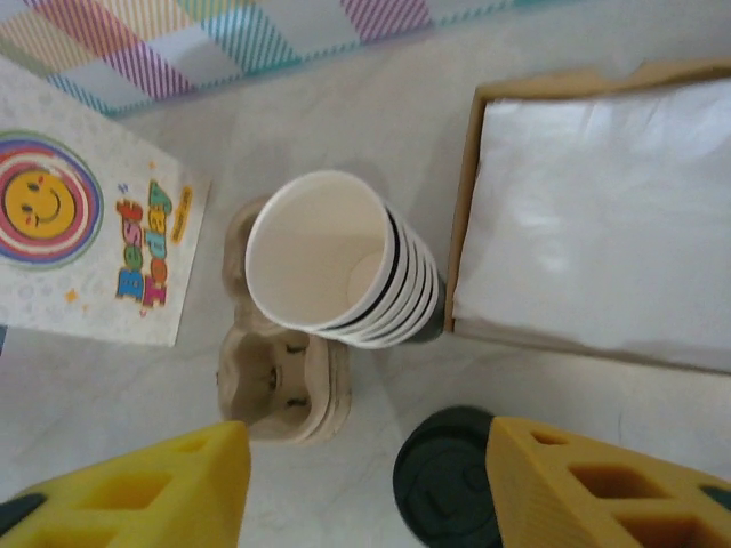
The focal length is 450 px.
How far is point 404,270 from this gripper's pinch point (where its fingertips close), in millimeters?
164

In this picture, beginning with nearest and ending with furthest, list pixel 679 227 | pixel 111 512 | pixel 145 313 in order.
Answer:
pixel 111 512 → pixel 679 227 → pixel 145 313

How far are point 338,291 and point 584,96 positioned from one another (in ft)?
0.824

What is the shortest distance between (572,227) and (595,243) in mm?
20

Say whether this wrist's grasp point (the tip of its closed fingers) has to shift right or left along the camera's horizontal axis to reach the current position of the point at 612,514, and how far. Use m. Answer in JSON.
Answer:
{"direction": "right", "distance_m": 0.031}

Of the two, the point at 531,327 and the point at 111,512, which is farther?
the point at 531,327

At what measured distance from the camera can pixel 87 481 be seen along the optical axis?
0.068 metres

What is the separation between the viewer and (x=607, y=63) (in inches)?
15.51

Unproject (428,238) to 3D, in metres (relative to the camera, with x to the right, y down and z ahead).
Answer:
(0.065, -0.036, 0.426)

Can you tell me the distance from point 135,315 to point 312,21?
384 mm

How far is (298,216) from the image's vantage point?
0.889ft

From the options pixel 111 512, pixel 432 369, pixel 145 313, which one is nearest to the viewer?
pixel 111 512

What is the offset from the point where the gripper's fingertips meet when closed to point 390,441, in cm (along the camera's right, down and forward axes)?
(2.5, 11.2, 30.4)

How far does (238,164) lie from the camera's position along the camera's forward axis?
55.5 centimetres

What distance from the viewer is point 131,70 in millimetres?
617

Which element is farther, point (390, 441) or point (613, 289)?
point (390, 441)

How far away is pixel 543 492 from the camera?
64 mm

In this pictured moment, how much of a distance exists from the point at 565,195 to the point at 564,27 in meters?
0.187

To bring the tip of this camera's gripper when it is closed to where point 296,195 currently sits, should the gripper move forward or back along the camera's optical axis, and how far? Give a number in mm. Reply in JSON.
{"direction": "forward", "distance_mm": 169}

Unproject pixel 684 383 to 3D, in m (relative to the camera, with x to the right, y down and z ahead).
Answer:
(0.232, 0.077, 0.318)

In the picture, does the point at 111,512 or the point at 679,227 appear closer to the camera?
the point at 111,512

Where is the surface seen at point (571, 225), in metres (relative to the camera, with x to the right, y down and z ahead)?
(0.163, -0.039, 0.345)

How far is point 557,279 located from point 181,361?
0.412 m

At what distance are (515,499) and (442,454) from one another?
0.235 metres

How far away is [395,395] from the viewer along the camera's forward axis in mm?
404

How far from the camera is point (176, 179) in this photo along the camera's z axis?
514 mm

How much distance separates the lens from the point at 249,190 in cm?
53.7
